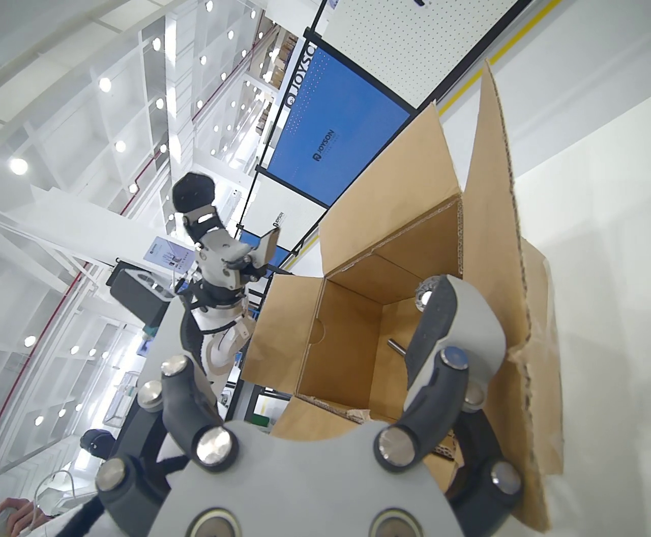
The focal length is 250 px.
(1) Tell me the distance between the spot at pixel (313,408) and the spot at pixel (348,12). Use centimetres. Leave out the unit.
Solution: 239.1
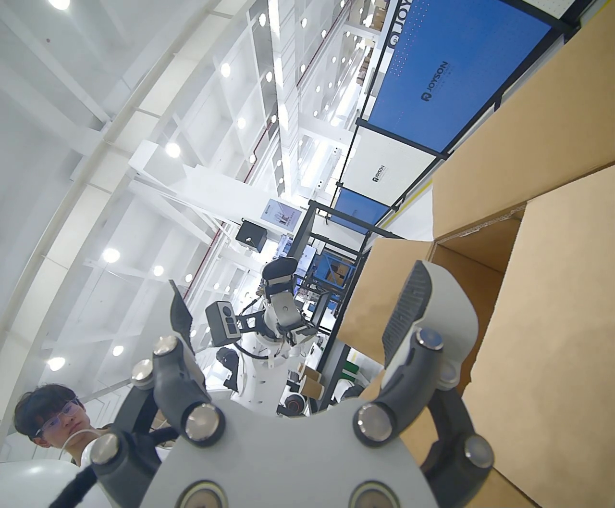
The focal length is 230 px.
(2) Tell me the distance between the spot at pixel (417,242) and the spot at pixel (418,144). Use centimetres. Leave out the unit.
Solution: 279.6
